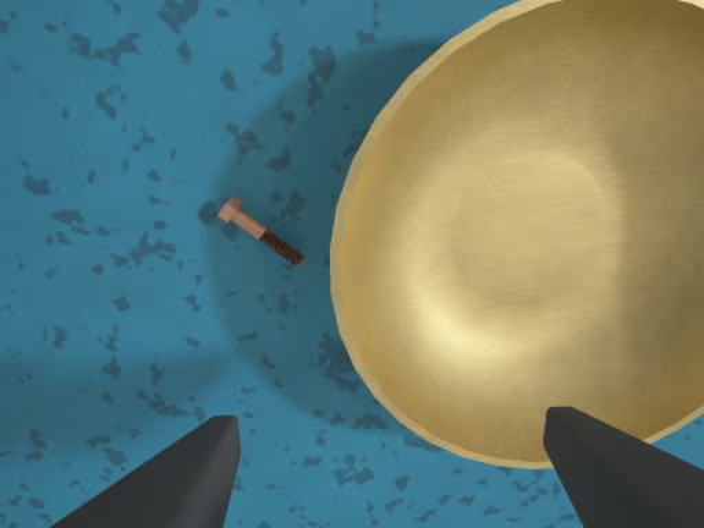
camera range to the bowl at (534, 230) - 7 inches
viewer distance to the bolt at (257, 230) - 7 inches
range the bolt at (257, 230) to the bowl at (534, 230) - 4 inches
depth to the spot at pixel (645, 173) - 7 inches
